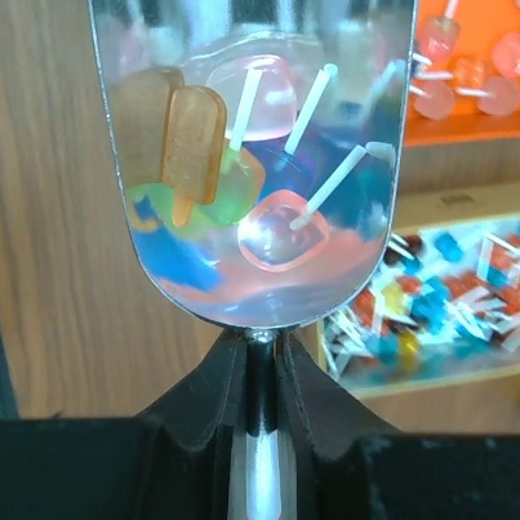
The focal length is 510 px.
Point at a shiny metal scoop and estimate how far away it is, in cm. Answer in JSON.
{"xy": [254, 71], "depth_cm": 8.9}
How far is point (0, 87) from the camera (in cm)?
26.9
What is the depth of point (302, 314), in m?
0.12
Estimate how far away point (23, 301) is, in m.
0.33
